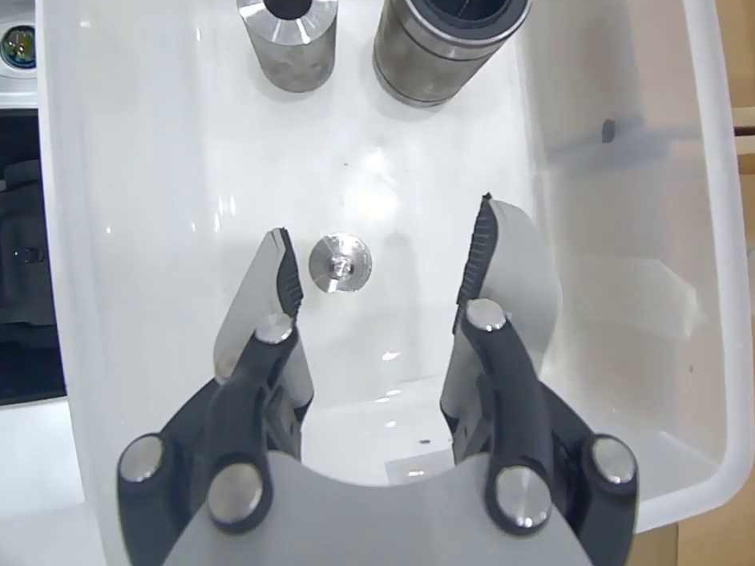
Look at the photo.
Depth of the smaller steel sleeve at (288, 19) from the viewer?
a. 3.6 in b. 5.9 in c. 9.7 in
b
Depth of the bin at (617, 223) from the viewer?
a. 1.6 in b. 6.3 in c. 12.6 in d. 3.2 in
b
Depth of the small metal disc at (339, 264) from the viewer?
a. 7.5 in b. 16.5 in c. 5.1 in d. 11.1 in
a
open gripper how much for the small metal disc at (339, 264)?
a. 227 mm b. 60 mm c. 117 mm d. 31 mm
d
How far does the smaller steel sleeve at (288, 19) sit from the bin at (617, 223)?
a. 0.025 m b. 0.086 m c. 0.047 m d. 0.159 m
d
